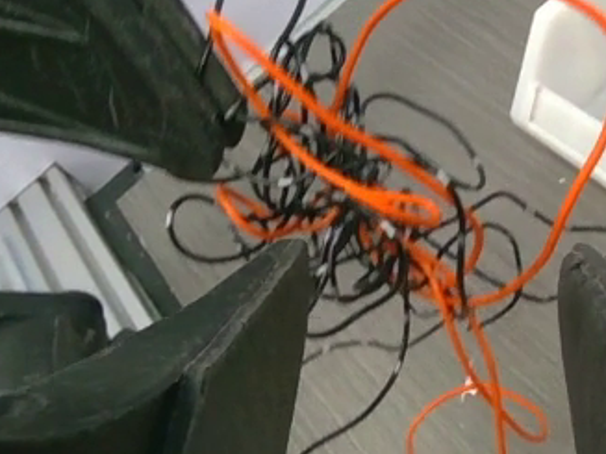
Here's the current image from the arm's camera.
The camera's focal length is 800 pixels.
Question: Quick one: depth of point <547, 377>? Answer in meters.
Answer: roughly 0.387 meters

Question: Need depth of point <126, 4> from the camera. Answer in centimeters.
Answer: roughly 15.7 centimeters

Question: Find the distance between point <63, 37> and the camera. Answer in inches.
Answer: roughly 6.3 inches

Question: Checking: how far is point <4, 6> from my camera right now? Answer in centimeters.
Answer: roughly 16.1 centimeters

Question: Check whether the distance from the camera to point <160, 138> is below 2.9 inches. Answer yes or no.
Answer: no

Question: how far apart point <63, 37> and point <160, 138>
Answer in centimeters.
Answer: roughly 2.6 centimeters

